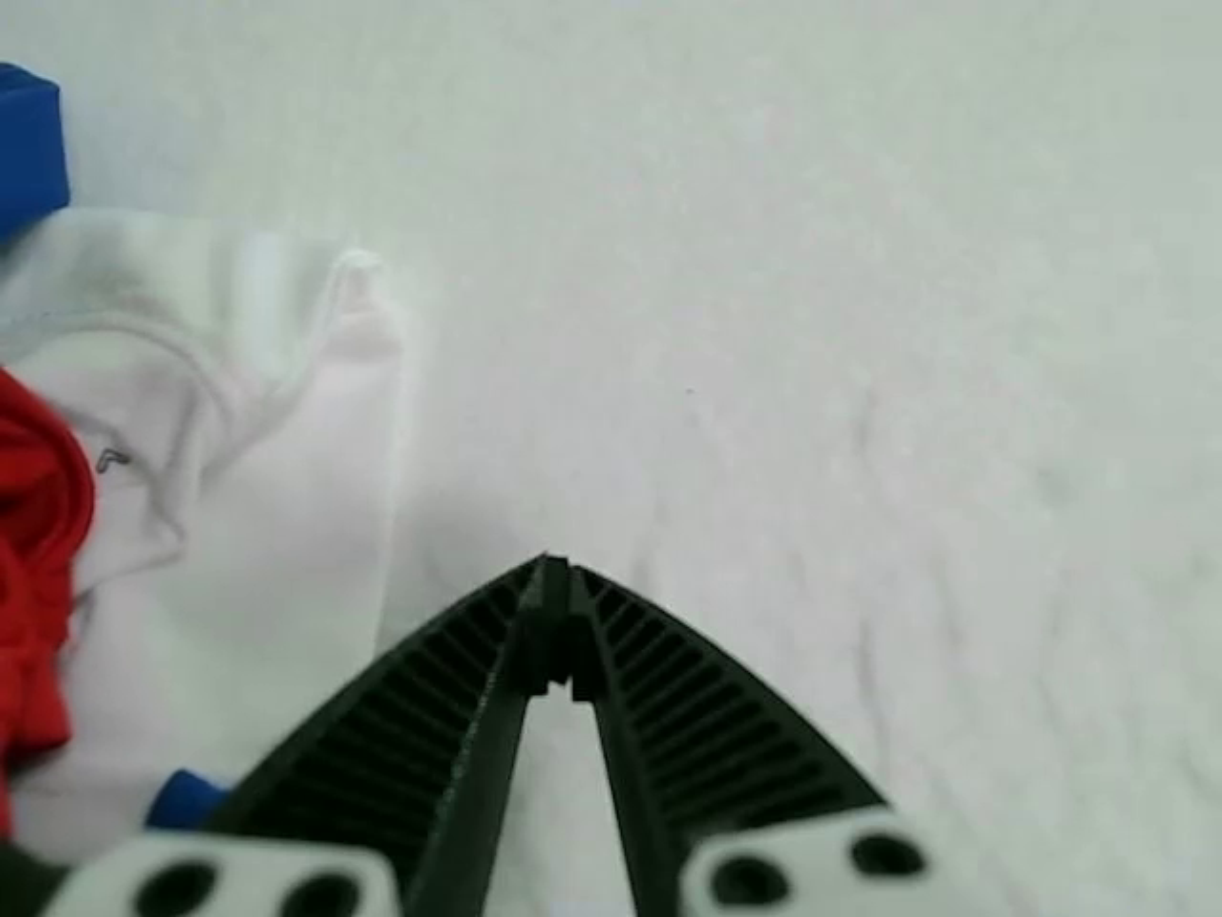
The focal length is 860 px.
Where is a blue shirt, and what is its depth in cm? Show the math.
Pixel: (21, 136)
Opposite edges: (35, 75), (35, 222)
Apparent size = 222 - 75 = 147 px
Actual size ≈ 2.7 cm
Distance = focal length × actual size / apparent size = 860 × 2.7 / 147 = 15.8 cm
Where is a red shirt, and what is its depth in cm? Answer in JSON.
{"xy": [29, 554], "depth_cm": 13.2}
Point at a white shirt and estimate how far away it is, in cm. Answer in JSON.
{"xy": [249, 495], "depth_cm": 15.3}
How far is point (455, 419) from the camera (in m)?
0.165
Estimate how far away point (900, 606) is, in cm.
15.1
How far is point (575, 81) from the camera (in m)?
0.186
